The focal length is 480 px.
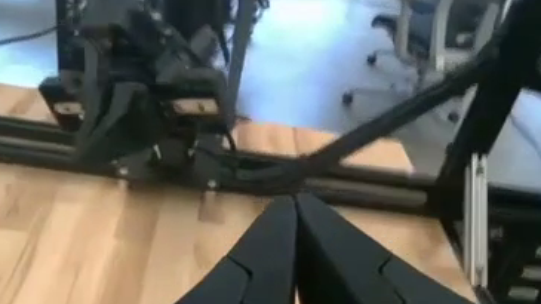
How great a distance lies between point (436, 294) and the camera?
0.211ft

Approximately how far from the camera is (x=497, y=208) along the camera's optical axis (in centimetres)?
67.0

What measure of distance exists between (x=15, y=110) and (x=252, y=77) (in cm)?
211.5

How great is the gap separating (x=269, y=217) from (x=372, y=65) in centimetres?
326.8

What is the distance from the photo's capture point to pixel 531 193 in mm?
715

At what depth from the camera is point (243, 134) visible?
0.739 m

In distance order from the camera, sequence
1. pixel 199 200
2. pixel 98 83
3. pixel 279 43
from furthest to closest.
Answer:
pixel 279 43
pixel 199 200
pixel 98 83

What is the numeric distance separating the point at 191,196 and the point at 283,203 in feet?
1.675

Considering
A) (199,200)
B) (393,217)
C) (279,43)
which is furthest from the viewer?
(279,43)

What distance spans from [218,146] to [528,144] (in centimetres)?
270.9

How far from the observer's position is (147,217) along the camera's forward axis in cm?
55.2

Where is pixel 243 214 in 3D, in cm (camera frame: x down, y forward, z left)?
(7.5, 59.0, 3.3)

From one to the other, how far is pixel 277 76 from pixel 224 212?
229.5 cm

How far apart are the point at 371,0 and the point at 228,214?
4.467 metres

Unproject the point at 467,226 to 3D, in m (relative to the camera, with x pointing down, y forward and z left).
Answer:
(0.089, 0.593, -0.238)

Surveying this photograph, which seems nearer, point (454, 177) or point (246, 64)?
point (454, 177)

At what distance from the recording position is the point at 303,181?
636mm

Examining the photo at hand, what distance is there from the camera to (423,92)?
1.845 ft

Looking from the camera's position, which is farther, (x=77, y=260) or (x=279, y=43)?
(x=279, y=43)

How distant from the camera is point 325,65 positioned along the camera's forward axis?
10.104 ft

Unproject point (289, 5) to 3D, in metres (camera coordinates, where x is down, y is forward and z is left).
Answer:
(-1.247, 4.027, -0.161)

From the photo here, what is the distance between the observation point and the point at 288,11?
3909 mm

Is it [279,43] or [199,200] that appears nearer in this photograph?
[199,200]
